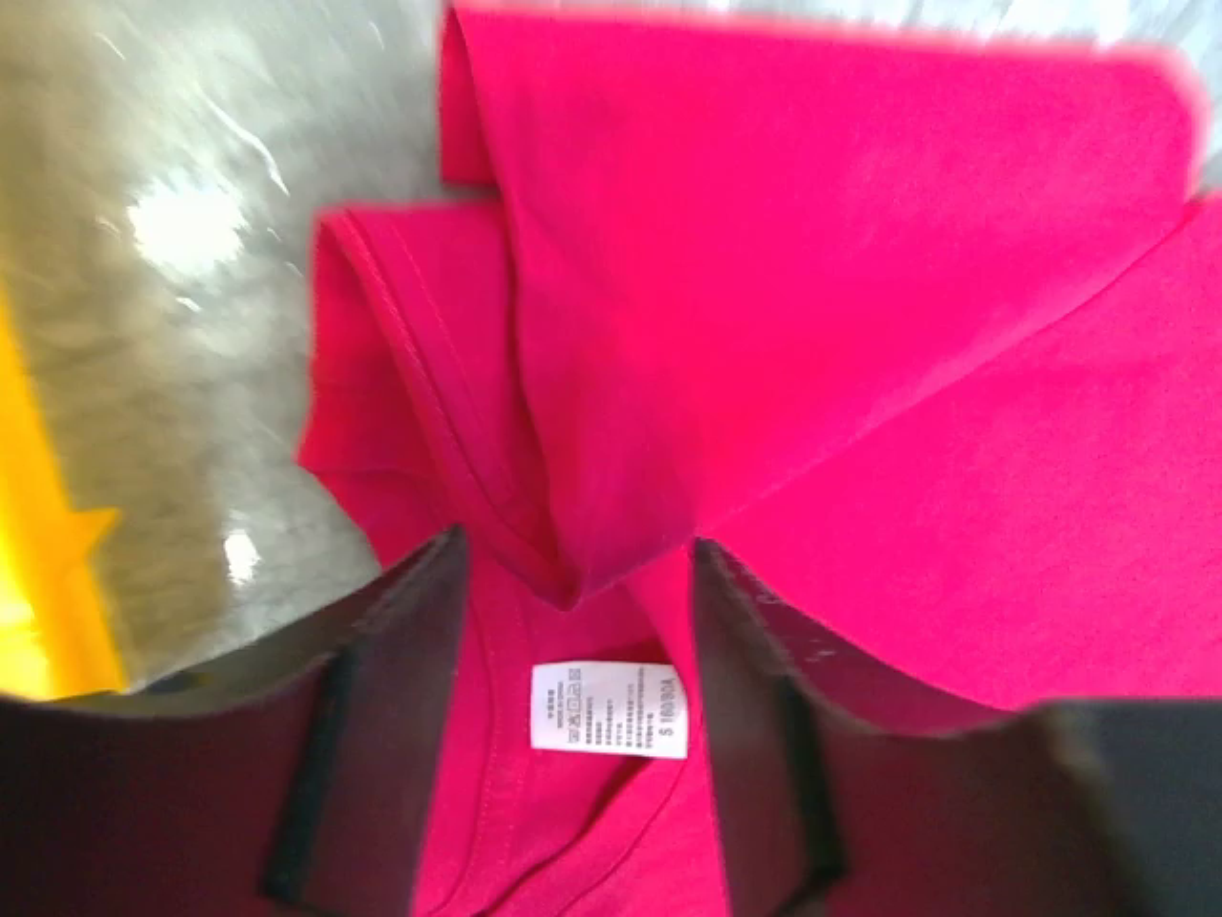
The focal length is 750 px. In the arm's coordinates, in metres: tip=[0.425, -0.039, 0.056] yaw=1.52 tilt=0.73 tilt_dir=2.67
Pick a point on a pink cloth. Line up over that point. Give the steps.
Pink cloth: at (837, 304)
Going straight down, the gripper lands at: (565, 537)
Offset right in the image ~ 0.071 m
Offset up in the image ~ 0.049 m
Image right, in the arm's axes = (cos(yaw), sin(yaw)) = (cos(1.52), sin(1.52)) = (0.051, 0.999)
Image up, in the arm's axes = (-sin(yaw), cos(yaw)) = (-0.999, 0.051)
Move = offset right * image right + offset up * image up = 0.071 * (0.051, 0.999) + 0.049 * (-0.999, 0.051) = (-0.045, 0.073) m
Target = tip + move = (0.425, -0.039) + (-0.045, 0.073) = (0.380, 0.034) m
Length of the move = sqrt((-0.045)**2 + 0.073**2) = 0.086 m
Lined up before moving (within 0.02 m)? 0.086 >= 0.02, so no
